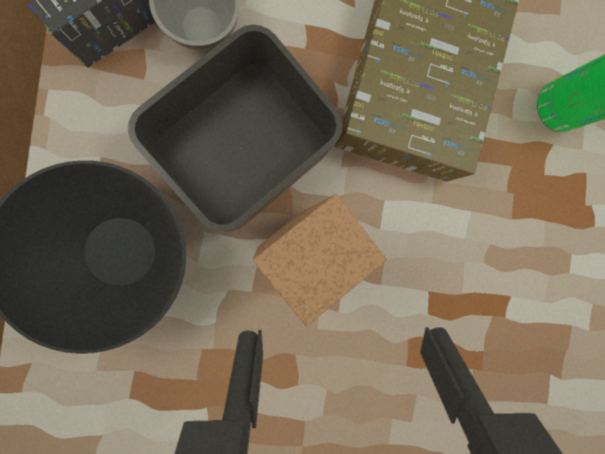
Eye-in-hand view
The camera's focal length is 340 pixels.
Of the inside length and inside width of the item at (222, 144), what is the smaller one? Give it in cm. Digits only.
12.8
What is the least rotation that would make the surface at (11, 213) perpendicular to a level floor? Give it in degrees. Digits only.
20
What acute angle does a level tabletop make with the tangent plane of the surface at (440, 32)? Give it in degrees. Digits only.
0
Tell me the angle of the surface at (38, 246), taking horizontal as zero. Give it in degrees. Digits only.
54
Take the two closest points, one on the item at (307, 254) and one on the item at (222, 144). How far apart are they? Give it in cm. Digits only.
2.8
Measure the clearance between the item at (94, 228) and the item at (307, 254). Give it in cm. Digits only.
6.2
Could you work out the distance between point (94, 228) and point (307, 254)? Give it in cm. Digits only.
26.7
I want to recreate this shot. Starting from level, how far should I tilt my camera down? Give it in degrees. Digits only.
83
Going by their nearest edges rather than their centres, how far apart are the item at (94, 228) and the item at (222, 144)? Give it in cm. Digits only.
0.9
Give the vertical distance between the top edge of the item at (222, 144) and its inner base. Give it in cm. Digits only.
6.3
